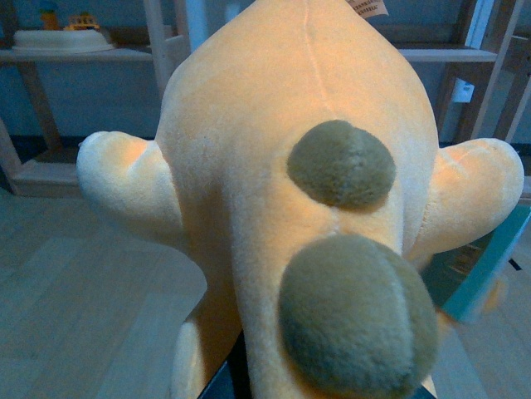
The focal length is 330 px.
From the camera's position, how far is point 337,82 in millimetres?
90

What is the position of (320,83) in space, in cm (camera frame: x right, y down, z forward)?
(1.4, -3.2, 8.8)

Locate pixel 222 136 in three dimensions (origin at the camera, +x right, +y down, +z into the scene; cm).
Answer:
(-1.2, -1.8, 9.2)

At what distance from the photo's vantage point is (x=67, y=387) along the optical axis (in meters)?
0.616

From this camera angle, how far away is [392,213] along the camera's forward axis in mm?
67

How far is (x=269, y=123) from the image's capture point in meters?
0.080

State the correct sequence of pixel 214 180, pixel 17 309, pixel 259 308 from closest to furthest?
pixel 259 308 → pixel 214 180 → pixel 17 309

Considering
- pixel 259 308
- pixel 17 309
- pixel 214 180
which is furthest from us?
pixel 17 309

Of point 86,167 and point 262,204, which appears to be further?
point 86,167

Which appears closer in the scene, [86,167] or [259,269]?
[259,269]

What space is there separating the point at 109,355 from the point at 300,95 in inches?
29.53

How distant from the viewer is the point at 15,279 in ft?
2.806

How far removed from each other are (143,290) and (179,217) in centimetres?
79.0

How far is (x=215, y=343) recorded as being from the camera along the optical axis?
0.348 ft

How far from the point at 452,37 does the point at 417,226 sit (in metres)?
1.294

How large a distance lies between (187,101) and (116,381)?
68.7 cm

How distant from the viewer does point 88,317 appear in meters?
0.749

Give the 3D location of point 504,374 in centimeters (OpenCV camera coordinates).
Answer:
(45.8, 32.7, 63.0)

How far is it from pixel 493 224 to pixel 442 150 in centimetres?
3.4

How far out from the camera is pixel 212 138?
9.5 centimetres

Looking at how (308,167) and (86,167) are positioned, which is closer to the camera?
(308,167)

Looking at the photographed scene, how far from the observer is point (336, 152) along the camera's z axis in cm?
6.0

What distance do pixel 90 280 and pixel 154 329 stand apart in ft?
0.831
